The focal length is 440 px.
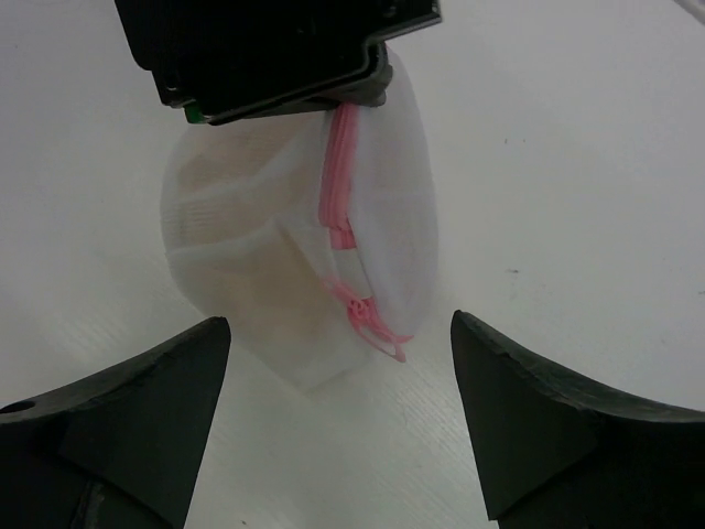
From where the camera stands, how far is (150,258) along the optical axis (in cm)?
29.3

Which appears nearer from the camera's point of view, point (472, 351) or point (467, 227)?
point (472, 351)

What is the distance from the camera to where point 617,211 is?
1.068 feet

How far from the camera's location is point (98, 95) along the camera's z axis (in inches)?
12.31

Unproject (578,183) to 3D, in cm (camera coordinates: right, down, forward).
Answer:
(17.0, -6.4, 32.8)

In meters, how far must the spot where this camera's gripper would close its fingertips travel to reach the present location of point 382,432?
0.162

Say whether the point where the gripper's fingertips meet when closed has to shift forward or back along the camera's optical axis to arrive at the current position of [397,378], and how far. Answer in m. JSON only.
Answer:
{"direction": "forward", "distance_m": 0.141}

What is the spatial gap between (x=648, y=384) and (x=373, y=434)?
197mm

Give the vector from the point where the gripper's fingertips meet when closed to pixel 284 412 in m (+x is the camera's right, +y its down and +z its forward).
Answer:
(-0.040, 0.075, 0.132)

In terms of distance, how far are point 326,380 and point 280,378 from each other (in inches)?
1.19

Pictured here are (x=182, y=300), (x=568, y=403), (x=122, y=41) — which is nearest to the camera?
(x=568, y=403)

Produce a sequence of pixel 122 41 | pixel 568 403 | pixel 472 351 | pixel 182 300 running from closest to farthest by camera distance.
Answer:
pixel 568 403 → pixel 472 351 → pixel 182 300 → pixel 122 41

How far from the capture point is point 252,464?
27.4cm

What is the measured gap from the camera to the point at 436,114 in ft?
1.081

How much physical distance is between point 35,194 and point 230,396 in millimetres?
193

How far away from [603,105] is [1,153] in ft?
1.468

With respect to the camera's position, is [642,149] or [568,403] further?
[642,149]

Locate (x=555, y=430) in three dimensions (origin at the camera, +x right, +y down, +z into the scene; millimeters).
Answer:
(33, 27, 71)

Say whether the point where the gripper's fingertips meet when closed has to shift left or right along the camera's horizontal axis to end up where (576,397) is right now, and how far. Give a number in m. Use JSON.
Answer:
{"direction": "right", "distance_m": 0.045}

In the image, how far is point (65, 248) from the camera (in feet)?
0.952

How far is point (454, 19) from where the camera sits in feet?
1.135

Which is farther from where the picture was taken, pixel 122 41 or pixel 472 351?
pixel 122 41

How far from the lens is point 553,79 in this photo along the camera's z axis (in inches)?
13.49

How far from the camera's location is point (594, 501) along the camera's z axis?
2.51 inches

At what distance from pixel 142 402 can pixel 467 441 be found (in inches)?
9.67

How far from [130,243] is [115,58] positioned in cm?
14.2

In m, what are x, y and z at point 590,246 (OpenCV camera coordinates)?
(0.174, -0.016, 0.319)
